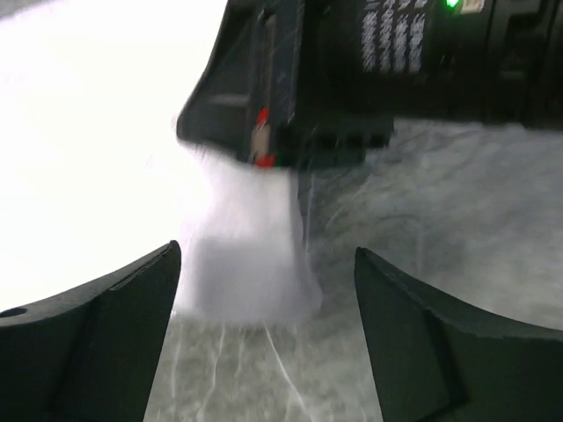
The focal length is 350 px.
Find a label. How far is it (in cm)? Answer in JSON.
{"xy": [393, 24], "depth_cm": 8.9}
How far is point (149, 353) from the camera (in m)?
0.115
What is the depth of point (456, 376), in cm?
6.2
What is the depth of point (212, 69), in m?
0.157
